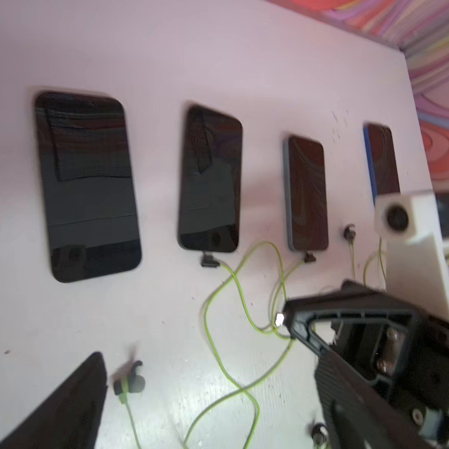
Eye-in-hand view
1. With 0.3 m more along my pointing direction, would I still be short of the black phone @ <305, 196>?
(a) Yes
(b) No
b
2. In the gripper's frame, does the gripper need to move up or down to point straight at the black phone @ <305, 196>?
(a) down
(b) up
a
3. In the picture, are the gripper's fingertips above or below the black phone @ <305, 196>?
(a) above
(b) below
b
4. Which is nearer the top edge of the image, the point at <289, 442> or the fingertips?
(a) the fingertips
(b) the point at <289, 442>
a
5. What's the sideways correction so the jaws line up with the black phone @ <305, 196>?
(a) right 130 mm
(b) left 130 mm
a
